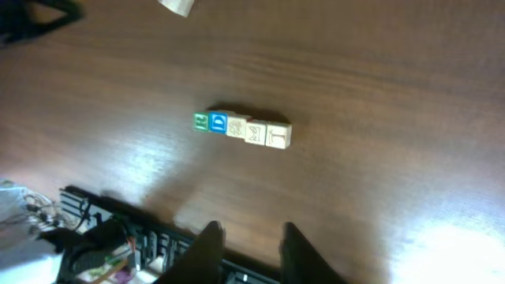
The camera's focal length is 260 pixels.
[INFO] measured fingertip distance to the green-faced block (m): 0.31
